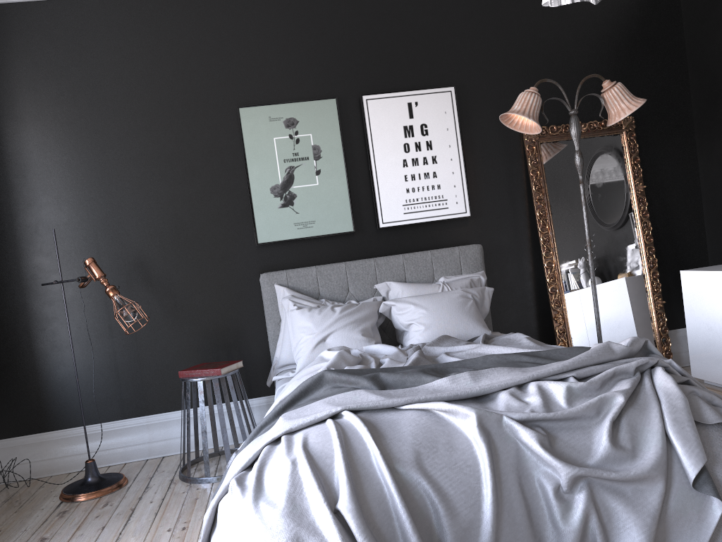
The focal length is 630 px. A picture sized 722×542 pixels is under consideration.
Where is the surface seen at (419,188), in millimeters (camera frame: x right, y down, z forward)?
(475, -769, 5041)

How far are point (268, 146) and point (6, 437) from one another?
116 inches

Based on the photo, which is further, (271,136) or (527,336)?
(271,136)

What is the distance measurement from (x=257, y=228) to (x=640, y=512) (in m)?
3.41

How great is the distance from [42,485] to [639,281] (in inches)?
194

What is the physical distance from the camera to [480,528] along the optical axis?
2.23 m

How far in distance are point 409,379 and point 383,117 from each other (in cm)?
273

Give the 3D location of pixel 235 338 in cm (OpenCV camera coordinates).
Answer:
(-98, 43, 491)

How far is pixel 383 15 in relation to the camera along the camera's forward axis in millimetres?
5009

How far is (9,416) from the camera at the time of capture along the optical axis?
15.4 ft

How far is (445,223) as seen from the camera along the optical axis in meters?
5.13

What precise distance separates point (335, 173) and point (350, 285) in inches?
35.1

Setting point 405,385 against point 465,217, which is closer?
point 405,385

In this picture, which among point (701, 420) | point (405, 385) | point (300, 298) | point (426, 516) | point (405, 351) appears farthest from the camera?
point (300, 298)

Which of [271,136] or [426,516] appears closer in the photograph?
[426,516]

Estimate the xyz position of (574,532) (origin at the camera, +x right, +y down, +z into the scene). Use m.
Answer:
(0.76, 0.89, 2.24)

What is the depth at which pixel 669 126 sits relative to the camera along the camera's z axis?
17.7 feet

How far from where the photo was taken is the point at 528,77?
520cm

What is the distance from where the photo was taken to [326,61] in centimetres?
496

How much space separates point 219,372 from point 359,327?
0.99 m

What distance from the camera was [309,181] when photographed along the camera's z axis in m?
4.91

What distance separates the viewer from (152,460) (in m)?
4.76

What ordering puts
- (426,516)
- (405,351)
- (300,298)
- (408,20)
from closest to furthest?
1. (426,516)
2. (405,351)
3. (300,298)
4. (408,20)
